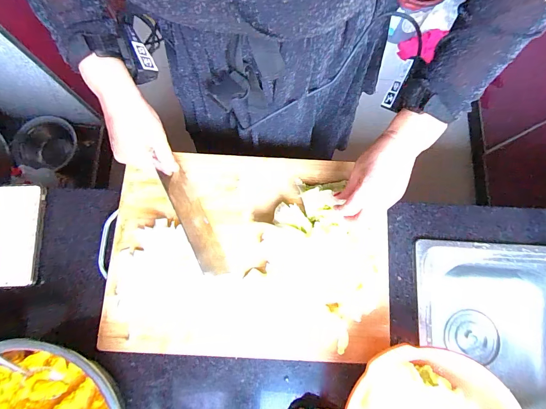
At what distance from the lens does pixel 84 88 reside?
0.963 m

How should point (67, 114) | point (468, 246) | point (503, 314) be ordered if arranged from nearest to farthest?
point (468, 246), point (503, 314), point (67, 114)

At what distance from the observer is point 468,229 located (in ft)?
1.600

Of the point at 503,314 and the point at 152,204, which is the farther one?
the point at 503,314

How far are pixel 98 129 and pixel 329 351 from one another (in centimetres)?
110.5

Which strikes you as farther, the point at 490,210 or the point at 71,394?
the point at 490,210

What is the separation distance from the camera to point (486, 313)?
58.0 centimetres

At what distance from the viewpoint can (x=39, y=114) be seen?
960 millimetres

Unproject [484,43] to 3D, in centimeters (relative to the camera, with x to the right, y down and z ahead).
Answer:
(20.8, -15.9, 29.5)

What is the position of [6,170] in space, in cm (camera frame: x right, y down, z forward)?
(-73.9, -9.6, 83.1)

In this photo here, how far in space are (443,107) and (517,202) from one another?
98.0cm

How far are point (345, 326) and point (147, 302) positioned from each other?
29.2cm

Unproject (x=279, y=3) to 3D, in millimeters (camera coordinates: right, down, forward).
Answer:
(5, -130, 193)

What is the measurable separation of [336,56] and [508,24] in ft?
0.566

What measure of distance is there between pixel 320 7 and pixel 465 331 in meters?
0.632

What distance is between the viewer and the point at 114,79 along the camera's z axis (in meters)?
0.341

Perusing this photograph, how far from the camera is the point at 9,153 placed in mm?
855

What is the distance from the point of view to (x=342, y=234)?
0.447 meters

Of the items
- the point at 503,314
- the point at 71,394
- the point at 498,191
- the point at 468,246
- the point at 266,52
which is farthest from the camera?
the point at 498,191

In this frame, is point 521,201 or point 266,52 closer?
point 266,52

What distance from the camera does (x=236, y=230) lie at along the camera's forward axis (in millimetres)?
461

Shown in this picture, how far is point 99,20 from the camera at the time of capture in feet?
1.063

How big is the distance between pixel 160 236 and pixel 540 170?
46.52 inches
